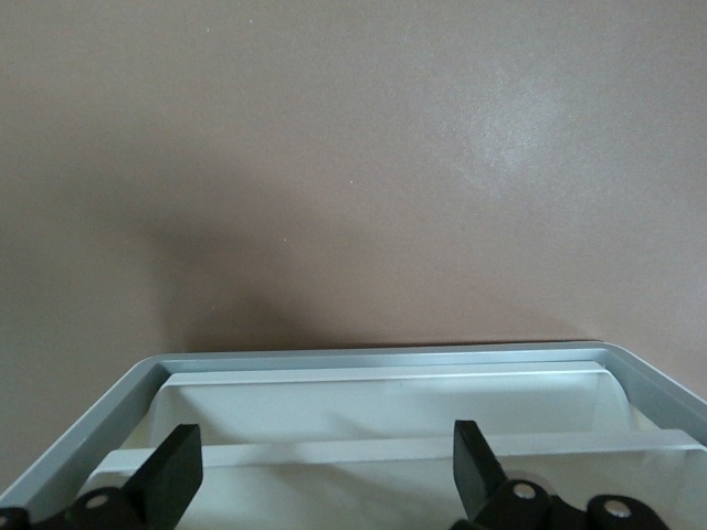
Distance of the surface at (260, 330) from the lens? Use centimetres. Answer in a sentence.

In camera coordinates, the surface at (260, 330) has a depth of 25.7 cm.

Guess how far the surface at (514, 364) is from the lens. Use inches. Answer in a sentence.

In camera coordinates, the surface at (514, 364) has a depth of 9.6 in.

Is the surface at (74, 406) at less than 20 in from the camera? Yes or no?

yes

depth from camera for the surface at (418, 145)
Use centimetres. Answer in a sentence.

The surface at (418, 145) has a depth from the camera of 23.1 cm.

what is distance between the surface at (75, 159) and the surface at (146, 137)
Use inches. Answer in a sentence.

The estimated distance from the surface at (146, 137) to the surface at (75, 159) is 1.6 in.

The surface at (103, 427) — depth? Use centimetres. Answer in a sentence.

Looking through the camera, the surface at (103, 427) is about 18.6 cm away.

